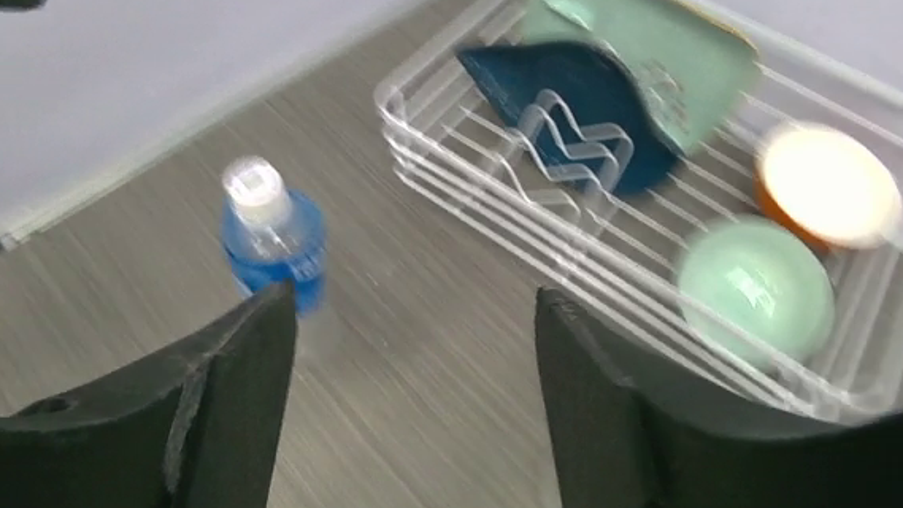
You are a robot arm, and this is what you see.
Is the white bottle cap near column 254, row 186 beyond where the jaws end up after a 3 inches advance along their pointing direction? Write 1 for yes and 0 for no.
1
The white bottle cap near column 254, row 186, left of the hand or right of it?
Left
